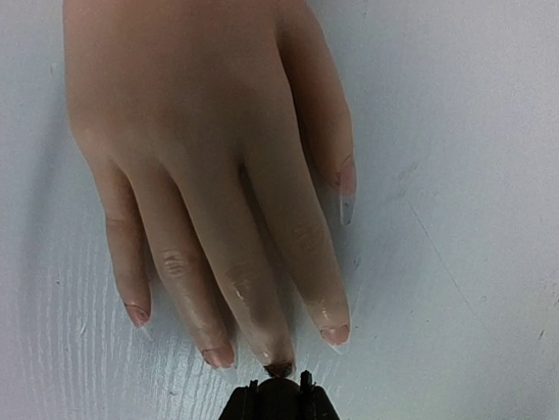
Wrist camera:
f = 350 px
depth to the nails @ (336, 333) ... 4.5 inches
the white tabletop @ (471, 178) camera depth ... 5.3 inches
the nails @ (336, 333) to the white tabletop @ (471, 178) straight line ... 3.4 inches
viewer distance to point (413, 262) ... 5.3 inches
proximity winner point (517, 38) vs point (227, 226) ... point (227, 226)
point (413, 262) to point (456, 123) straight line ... 2.4 inches
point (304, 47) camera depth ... 4.0 inches
